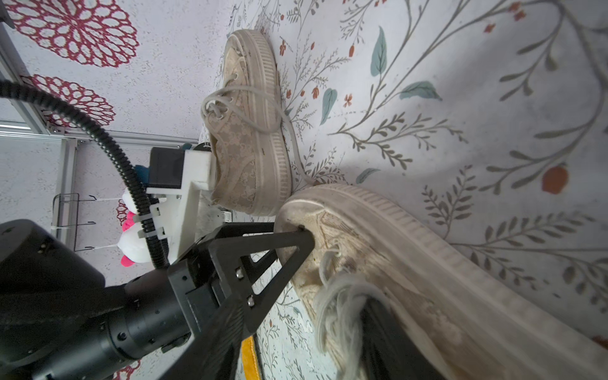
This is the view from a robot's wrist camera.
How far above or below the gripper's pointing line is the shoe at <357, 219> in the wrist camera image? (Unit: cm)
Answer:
up 1.2 centimetres
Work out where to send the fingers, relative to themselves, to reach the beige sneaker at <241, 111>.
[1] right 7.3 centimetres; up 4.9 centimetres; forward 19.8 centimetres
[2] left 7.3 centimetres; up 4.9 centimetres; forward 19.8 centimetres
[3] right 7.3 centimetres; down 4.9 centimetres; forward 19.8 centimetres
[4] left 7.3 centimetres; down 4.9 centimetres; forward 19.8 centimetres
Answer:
2
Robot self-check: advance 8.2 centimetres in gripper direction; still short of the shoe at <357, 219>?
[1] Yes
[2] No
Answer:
2
